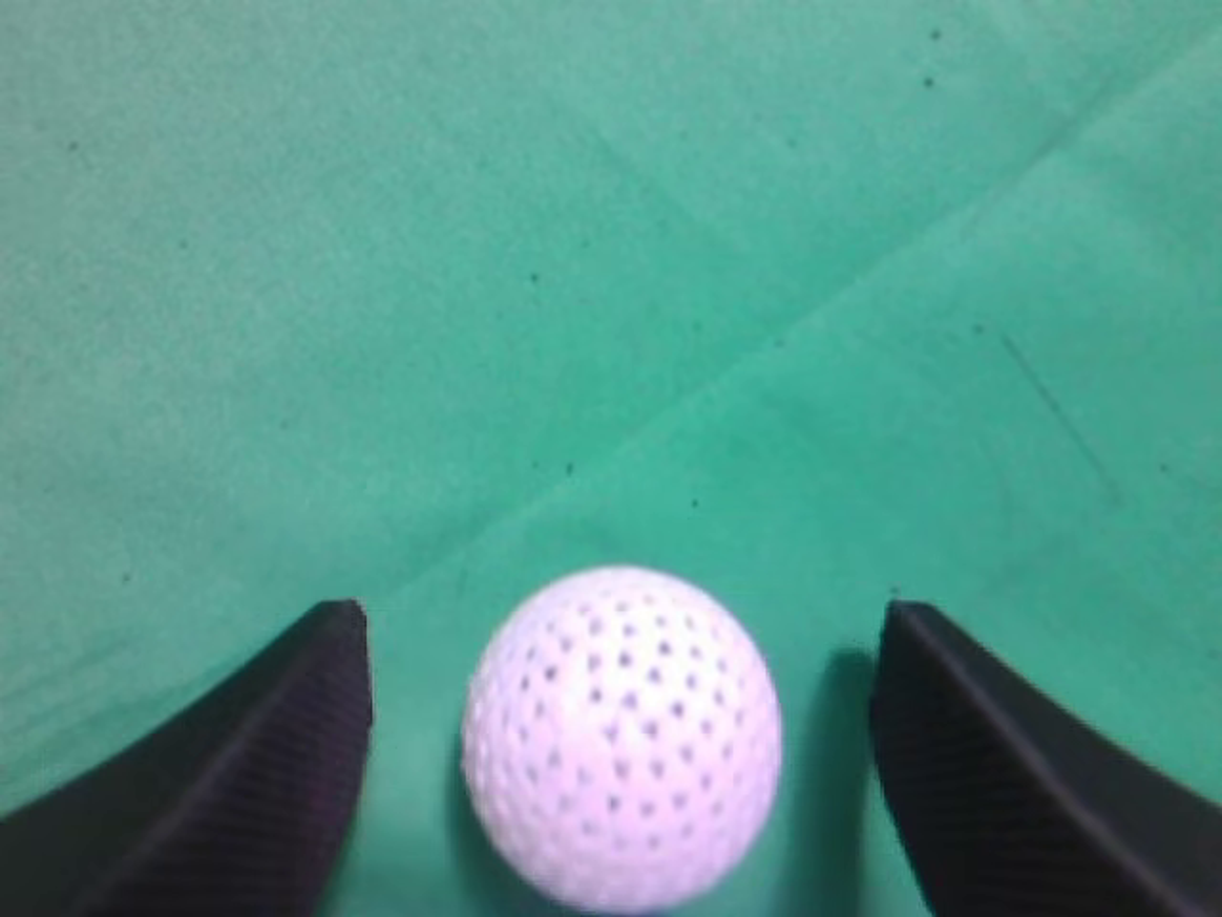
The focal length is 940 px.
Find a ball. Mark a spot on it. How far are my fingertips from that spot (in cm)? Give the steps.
Where the fingertips would meet: pixel (628, 674), depth ≈ 12.0 cm
Ball: pixel (621, 721), depth ≈ 10.5 cm
Ahead = object depth − fingertip depth = 10.5 − 12.0 = -1.5 cm
Right of the fingertips ≈ -0.1 cm
Down from the fingertips ≈ 0.1 cm
Total distance = √(ahead² + right² + down²) = √((-1.5)² + (-0.1)² + 0.1²) = 1.5 cm
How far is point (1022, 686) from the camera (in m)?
0.097
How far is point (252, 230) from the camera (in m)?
0.140
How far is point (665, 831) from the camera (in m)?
0.105
